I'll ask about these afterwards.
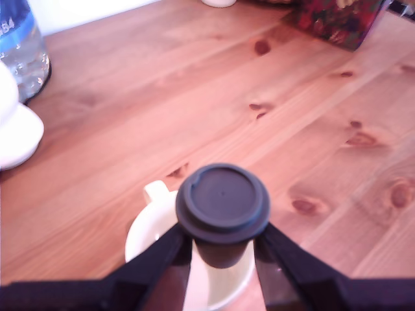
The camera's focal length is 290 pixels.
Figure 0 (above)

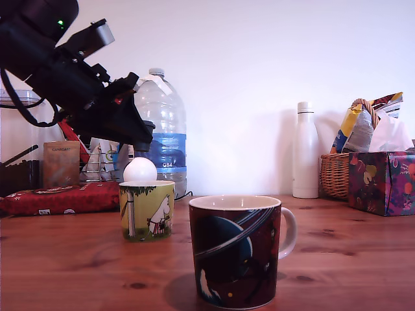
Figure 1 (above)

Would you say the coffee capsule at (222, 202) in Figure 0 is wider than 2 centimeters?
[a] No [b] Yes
b
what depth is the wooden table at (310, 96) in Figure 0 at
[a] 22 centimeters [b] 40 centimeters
b
